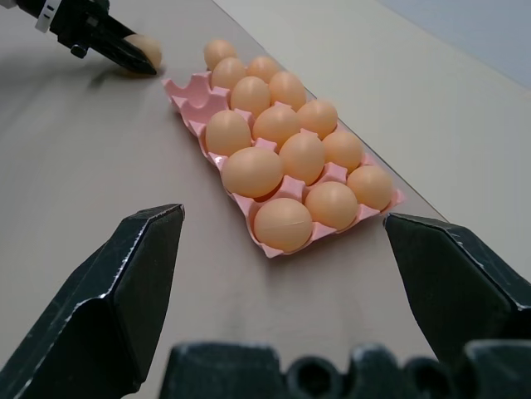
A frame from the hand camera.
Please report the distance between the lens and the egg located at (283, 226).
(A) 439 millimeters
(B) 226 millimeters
(B) 226 millimeters
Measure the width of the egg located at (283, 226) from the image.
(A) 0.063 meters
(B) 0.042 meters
(B) 0.042 meters
